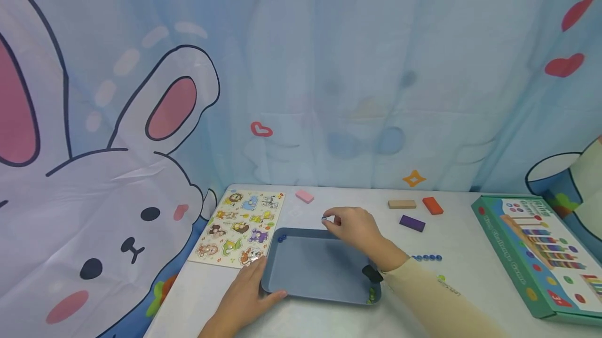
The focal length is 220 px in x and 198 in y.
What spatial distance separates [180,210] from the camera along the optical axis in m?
0.61

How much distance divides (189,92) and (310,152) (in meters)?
0.38

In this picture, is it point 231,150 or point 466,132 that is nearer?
point 466,132

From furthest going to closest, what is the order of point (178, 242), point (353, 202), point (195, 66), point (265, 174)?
point (265, 174) → point (353, 202) → point (178, 242) → point (195, 66)

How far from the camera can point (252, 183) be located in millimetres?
850

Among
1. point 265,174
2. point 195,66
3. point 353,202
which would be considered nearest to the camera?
point 195,66

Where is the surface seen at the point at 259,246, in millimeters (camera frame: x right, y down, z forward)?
(-96, 249, 647)

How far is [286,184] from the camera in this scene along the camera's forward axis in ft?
2.75

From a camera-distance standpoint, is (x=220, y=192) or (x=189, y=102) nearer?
(x=189, y=102)

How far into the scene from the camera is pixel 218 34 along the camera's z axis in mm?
494

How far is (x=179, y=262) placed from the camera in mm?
626

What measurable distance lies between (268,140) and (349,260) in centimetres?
44.2

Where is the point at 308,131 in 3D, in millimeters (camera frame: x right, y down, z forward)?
(45, -120, 653)

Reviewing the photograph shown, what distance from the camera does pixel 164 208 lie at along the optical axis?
0.56m

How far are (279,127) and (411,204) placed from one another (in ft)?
1.55

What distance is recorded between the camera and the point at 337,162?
723mm

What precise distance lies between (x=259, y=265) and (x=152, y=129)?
423mm

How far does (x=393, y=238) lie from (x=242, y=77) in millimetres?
613

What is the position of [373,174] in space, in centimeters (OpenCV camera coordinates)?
(26.1, 2.1, 73.0)

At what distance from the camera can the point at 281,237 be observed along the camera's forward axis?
0.65 metres

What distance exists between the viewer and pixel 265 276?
0.58 metres

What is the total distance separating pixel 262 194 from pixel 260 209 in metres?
0.07

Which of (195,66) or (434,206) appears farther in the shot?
(434,206)
